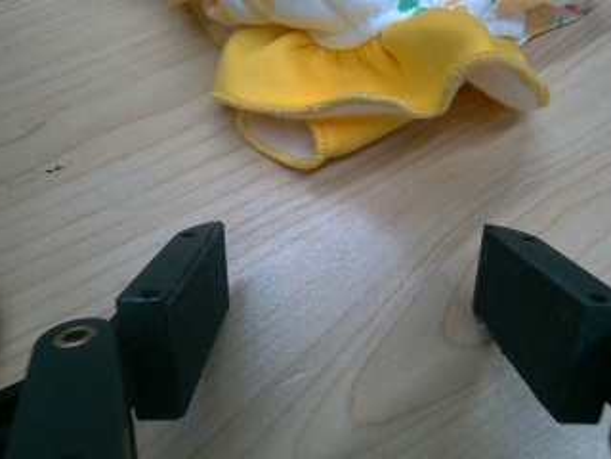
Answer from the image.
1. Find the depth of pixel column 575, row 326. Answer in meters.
0.063 meters.
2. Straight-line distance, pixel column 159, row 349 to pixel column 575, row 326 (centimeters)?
6.4 centimeters.
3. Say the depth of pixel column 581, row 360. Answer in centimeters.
6.3 centimeters.
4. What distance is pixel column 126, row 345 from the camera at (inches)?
2.6 inches.
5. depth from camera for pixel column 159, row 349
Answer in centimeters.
6.5 centimeters.
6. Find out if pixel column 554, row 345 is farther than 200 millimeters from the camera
No.
